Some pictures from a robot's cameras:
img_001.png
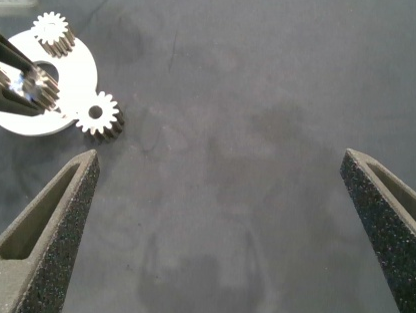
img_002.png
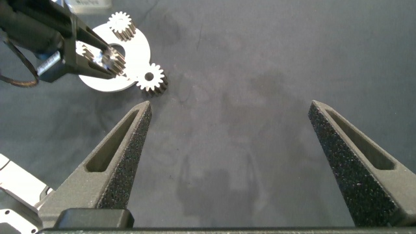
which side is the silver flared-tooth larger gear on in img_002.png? left
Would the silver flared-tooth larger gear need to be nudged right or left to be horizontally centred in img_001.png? right
